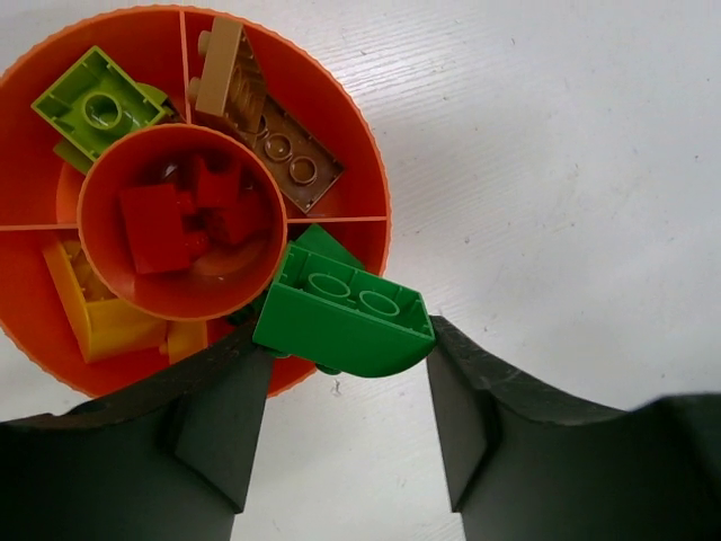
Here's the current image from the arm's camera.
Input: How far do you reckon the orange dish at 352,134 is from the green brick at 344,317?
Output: Roughly 94mm.
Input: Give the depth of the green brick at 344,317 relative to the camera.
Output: 117mm.
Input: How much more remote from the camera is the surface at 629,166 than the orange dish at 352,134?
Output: Around 135mm, I think.
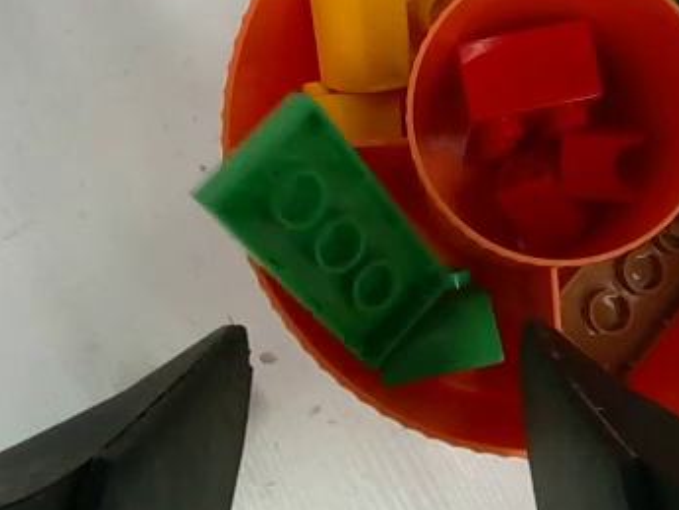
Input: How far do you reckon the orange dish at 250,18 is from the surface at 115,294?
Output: Roughly 136mm.
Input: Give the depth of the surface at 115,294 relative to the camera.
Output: 284mm.
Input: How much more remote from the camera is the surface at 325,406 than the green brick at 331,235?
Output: Around 105mm, I think.
